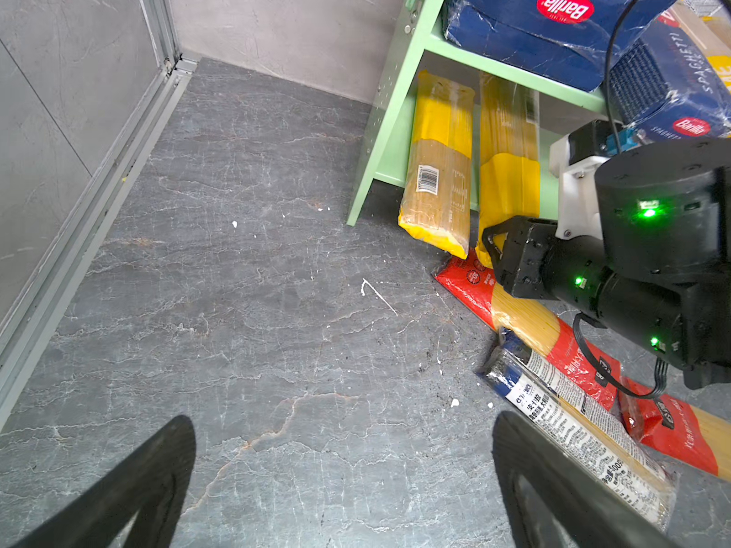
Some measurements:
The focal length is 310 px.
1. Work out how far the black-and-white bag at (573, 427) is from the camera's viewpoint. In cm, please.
roughly 41.9 centimetres
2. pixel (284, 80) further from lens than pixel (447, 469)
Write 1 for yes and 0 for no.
1
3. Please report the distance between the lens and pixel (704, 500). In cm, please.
roughly 46.6 centimetres
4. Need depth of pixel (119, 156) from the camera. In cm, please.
roughly 46.7 centimetres
